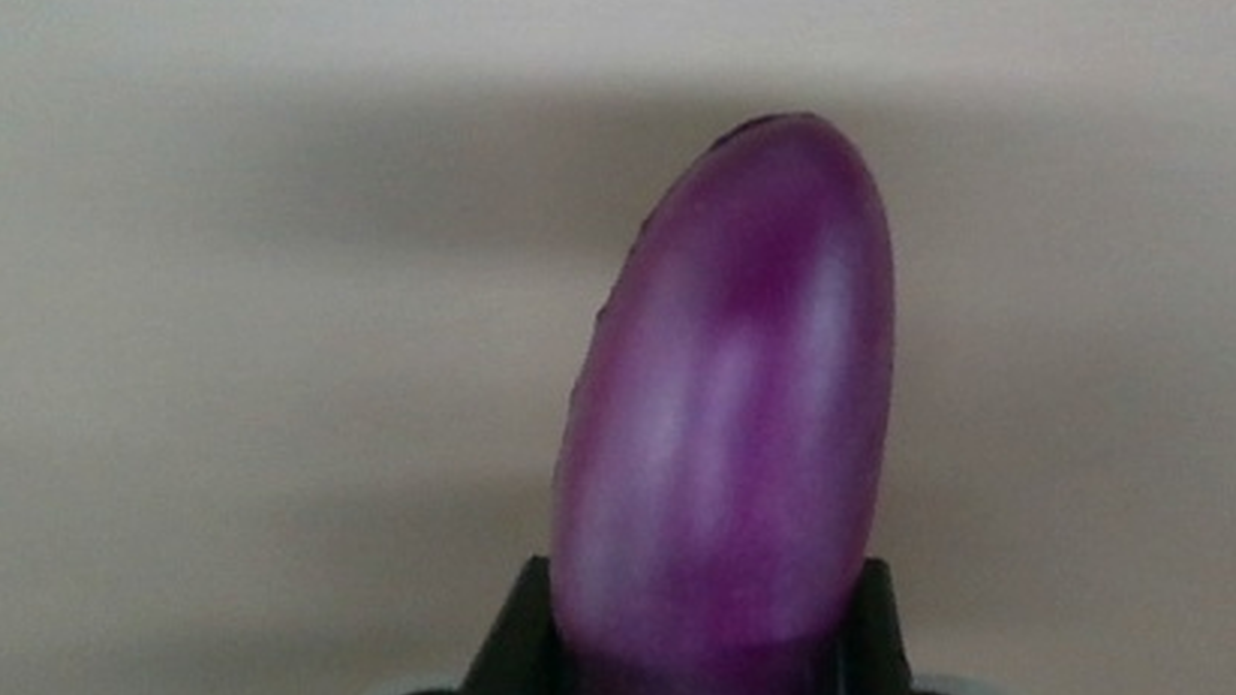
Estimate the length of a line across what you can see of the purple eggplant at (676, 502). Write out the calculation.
Actual size ≈ 3.7 cm
Opposite edges: (558, 486), (868, 530)
Size in pixels = √((868 - 558)² + (530 - 486)²) = 313 px
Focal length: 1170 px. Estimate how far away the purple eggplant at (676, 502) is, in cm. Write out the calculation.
Depth = focal length · actual size / size in pixels = 1170 · 3.7 / 313 = 13.8 cm
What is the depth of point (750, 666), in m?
0.13
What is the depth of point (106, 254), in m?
0.20
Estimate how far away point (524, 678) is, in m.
0.13
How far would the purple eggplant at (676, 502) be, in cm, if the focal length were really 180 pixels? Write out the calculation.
Depth = focal length · actual size / size in pixels = 180 · 3.7 / 313 = 2.1 cm
